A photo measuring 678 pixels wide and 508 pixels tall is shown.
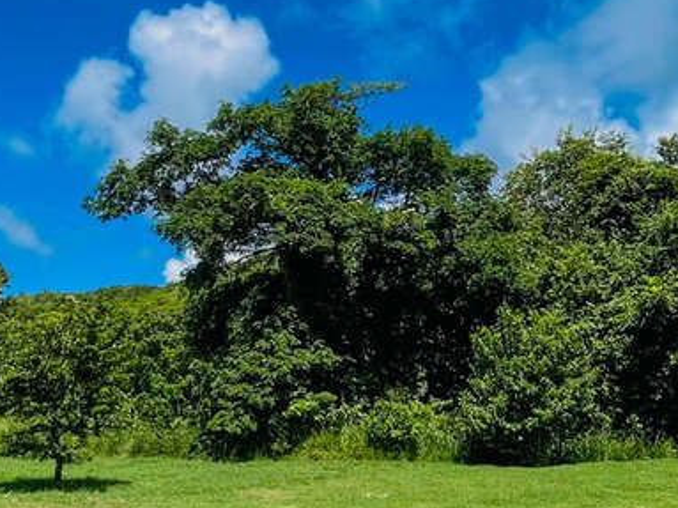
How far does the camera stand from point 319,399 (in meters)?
19.9

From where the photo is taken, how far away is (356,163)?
2426cm

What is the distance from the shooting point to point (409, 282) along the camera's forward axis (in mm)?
23012

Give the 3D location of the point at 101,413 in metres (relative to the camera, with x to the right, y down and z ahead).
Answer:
(-4.13, 2.75, 12.71)

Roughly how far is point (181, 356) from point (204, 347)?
0.88 m

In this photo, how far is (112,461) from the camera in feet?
58.7

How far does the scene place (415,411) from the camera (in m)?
19.8

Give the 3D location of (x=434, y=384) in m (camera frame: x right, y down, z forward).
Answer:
(2.62, 4.11, 24.19)

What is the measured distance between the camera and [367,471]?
15.6 m

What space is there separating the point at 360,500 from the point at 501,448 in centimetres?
754

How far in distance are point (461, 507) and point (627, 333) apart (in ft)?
36.7

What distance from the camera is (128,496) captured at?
1142cm

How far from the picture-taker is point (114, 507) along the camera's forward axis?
10072 mm

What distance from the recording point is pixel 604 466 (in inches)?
636

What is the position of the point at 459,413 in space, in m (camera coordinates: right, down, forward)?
(2.66, 3.93, 19.16)

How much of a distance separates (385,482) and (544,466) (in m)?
4.79
